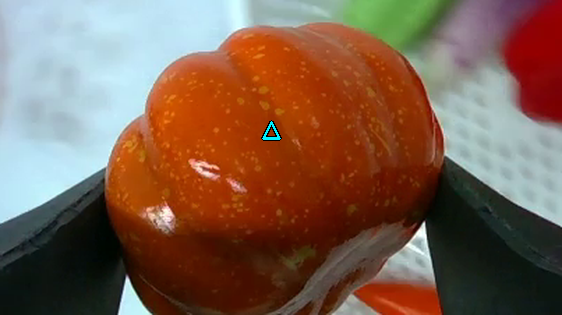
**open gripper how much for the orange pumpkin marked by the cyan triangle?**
I'd say 73 millimeters.

